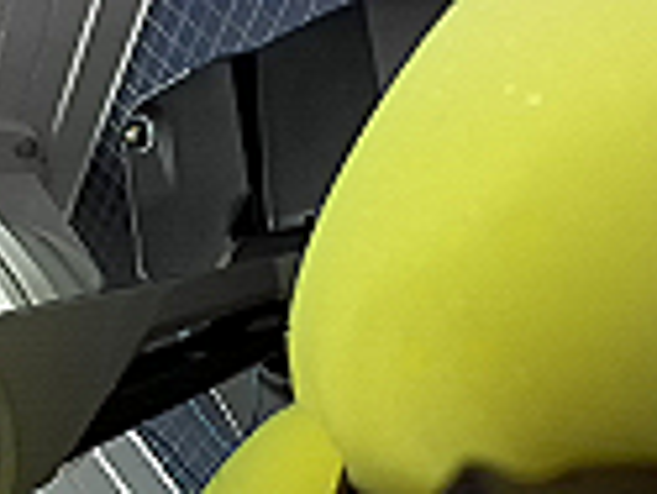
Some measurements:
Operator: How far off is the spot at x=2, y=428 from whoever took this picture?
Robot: approximately 15.9cm
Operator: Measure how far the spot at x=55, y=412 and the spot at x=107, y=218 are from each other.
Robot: approximately 109.6cm
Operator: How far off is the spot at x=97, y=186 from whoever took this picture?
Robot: approximately 118.0cm
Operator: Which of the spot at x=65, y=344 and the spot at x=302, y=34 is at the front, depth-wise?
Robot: the spot at x=65, y=344
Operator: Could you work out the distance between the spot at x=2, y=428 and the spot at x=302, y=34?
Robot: approximately 54.5cm
